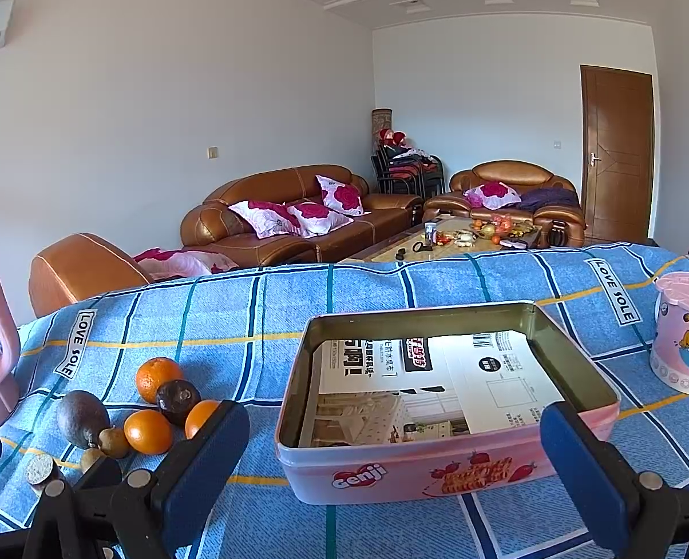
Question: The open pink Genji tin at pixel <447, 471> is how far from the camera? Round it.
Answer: approx. 16 cm

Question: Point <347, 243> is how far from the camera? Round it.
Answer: approx. 248 cm

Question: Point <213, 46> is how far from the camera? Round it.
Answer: approx. 230 cm

